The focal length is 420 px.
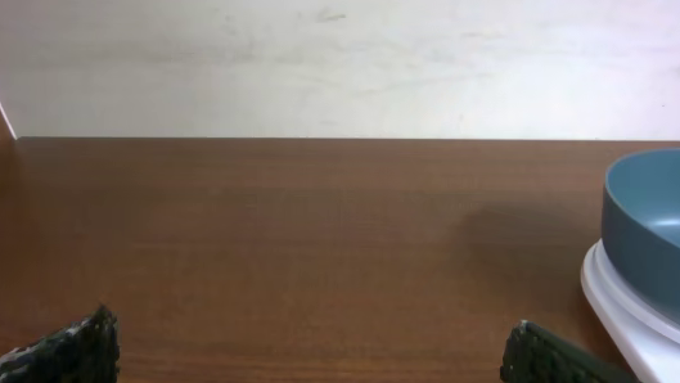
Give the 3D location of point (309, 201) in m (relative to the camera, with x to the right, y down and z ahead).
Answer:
(-0.036, 0.011, 0.472)

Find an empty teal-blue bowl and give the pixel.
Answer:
[671, 230]

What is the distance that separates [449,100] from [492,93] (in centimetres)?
5.9

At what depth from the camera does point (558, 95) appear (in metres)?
0.583

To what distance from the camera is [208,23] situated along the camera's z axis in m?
0.556

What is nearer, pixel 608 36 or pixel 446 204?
pixel 446 204

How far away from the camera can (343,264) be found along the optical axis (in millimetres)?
378

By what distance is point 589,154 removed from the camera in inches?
22.55

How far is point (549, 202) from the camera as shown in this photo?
46.7cm

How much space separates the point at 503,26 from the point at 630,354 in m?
0.415

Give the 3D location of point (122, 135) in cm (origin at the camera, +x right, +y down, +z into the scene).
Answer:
(-34.6, -8.9, 64.5)

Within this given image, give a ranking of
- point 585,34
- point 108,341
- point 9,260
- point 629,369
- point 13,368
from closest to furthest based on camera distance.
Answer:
point 13,368 < point 108,341 < point 629,369 < point 9,260 < point 585,34

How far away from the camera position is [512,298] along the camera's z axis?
0.341 metres

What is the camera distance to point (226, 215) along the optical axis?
449 mm

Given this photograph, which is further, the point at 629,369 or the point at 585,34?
the point at 585,34

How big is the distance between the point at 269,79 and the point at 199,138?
0.486 ft

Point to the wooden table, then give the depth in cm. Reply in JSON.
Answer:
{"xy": [291, 244], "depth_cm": 40.3}

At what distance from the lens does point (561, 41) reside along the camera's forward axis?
1.801ft

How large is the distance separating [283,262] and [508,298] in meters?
0.192
